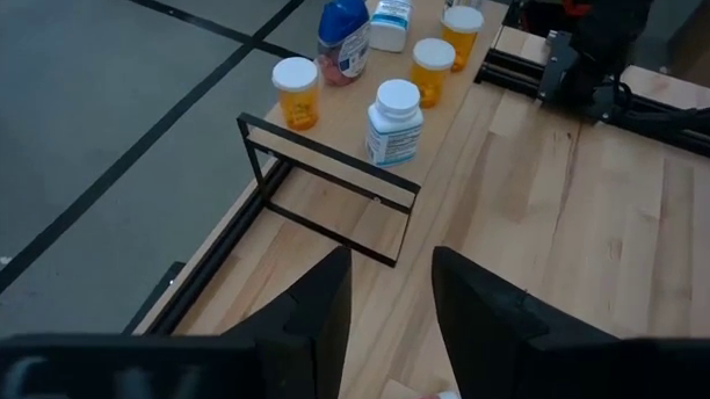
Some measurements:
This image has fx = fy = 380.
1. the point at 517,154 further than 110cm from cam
no
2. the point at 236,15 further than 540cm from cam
no
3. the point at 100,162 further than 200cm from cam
no
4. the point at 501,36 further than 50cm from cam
yes
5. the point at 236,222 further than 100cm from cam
no
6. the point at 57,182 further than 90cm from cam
yes
